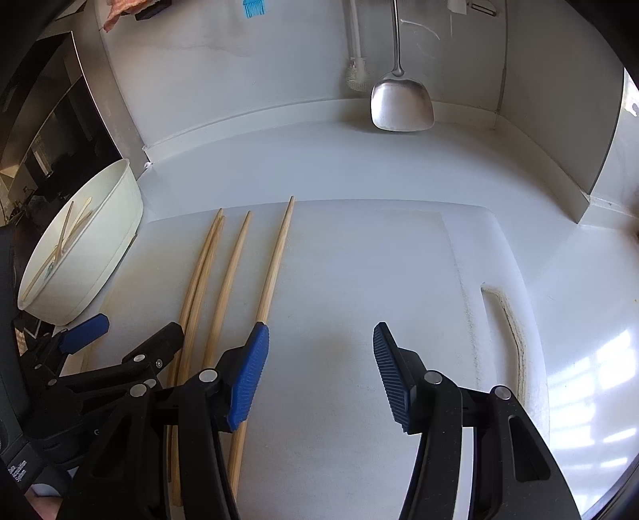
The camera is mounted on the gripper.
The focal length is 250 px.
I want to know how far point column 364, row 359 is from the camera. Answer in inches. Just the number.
5.2
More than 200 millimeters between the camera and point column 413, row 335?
no
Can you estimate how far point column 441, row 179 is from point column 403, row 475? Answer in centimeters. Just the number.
27.3
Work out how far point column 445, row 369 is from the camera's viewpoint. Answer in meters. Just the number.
0.122
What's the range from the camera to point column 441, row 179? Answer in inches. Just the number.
9.4
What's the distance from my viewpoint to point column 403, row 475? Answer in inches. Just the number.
3.6
